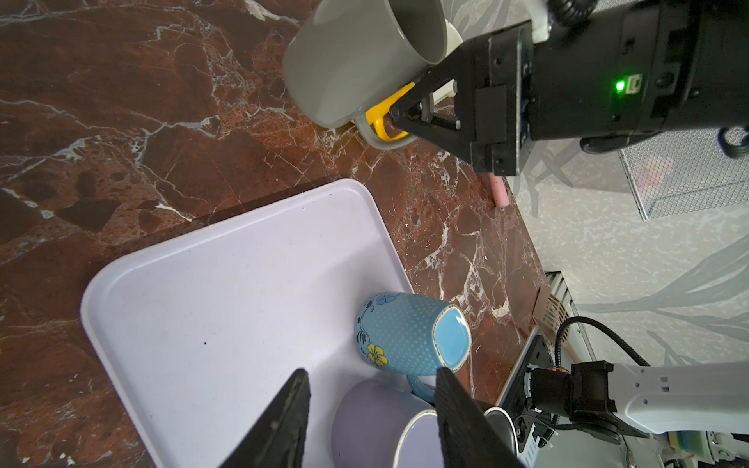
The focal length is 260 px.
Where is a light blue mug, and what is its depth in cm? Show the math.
Position in the image: (412, 330)
Edges: (364, 304), (460, 366)
Size in the image = sqrt((460 - 364)^2 + (366 - 304)^2) = 114 px
Actual size ≈ 11.3 cm
Depth = focal length * actual size / size in the image = 260 * 11.3 / 114 = 25.8 cm
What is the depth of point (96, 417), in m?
0.174
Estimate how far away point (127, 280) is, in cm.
19.4
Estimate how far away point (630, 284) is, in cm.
58.1
